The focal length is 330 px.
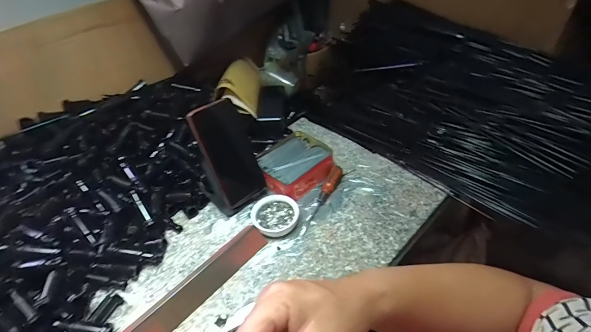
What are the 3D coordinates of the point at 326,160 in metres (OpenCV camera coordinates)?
(0.057, -0.011, 0.591)

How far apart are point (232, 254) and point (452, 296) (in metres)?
0.311

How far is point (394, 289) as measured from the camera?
274mm

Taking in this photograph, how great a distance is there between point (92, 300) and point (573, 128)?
0.756m

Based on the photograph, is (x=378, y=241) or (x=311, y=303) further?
(x=378, y=241)

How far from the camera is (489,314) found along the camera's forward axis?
291mm

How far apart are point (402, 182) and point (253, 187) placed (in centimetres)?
36.4

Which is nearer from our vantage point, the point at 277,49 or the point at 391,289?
the point at 391,289

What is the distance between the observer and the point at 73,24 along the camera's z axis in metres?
0.596

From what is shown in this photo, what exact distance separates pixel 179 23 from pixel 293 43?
0.295 metres

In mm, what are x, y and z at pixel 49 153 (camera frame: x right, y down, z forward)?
(-421, -21, 556)

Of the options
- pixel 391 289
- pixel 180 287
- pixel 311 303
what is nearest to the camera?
pixel 311 303

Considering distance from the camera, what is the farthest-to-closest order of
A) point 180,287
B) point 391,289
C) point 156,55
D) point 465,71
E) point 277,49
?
point 277,49
point 156,55
point 465,71
point 180,287
point 391,289

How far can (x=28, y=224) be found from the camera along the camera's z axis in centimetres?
48.3

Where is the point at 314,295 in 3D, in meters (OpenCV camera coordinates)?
(0.013, 0.092, 0.231)

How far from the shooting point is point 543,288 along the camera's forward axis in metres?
0.331

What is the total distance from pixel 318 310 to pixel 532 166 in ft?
1.561

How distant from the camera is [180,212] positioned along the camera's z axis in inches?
22.25

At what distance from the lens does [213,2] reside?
631 mm

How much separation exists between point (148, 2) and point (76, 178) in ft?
1.097

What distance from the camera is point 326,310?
0.228m

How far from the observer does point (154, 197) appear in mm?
543

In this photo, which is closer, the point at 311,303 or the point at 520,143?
the point at 311,303
